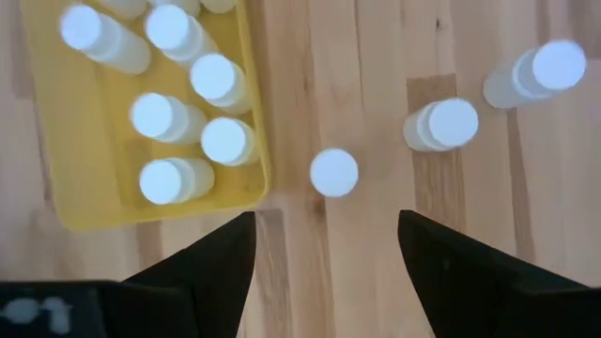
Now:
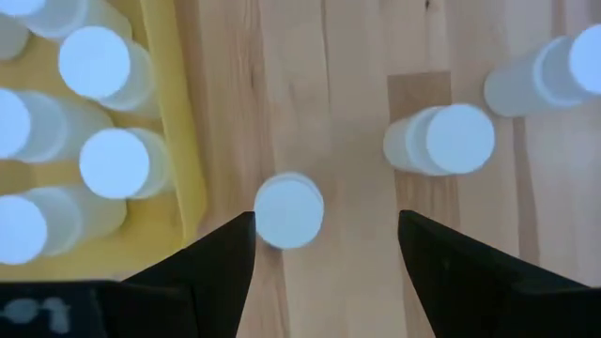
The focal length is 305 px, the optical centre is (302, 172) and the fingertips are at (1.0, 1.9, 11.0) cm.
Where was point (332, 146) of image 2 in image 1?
[365, 132]
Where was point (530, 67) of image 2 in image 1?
[510, 71]
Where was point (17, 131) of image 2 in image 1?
[163, 120]
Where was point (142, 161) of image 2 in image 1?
[240, 139]
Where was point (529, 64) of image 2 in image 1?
[510, 69]
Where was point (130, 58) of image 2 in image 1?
[234, 73]
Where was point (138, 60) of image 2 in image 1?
[238, 74]
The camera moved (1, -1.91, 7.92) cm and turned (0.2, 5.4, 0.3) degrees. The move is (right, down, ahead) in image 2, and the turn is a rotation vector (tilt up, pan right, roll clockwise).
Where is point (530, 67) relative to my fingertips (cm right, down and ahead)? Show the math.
Same point in image 1: (510, 71)
Lens distortion: small
Without the rotation = (510, 71) rotated by (-0.2, -5.4, -0.3) degrees = (470, 77)
Parallax in x = 470 − 530 = -60 px
Pixels from centre = 470 − 302 = 168 px
Depth = (focal length × move right − pixels from centre × move ahead) / parallax = (305 × 1 − 168 × 7.92) / (-60) = (305 − 1330.56) / (-60) = -1025.56 / (-60) = 17.1 cm
Right of the camera = (x − centre x) × depth / focal length = (530 − 302) × 17.1 / 305 = 12.8 cm
Down from the camera = (y − centre y) × depth / focal length = (67 − 172) × 17.1 / 305 = -5.9 cm
From the fingertips = (right, down, depth) − fingertips = (12.8, -5.9, 17.1) − (1.0, 1.9, 11.0) = (11.8, -7.8, 6.1) cm
Between the fingers? no
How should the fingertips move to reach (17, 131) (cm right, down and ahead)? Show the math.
Same point in image 1: (163, 120)
Lens distortion: small
Without the rotation = (163, 120) rotated by (-0.2, -5.4, -0.3) degrees = (126, 119)
Parallax in x = 126 − 17 = 109 px
Pixels from centre = 126 − 302 = -176 px
Depth = (focal length × move right − pixels from centre × move ahead) / parallax = (305 × 1 − (-176) × 7.92) / 109 = (305 − (-1393.92)) / 109 = 1698.92 / 109 = 15.6 cm
Right of the camera ≈ -14.8 cm
Down from the camera ≈ -2.1 cm
From the fingertips = (right, down, depth) − fingertips = (-14.8, -2.1, 15.6) − (1.0, 1.9, 11.0) = (-15.8, -4.0, 4.6) cm
Between the fingers? no
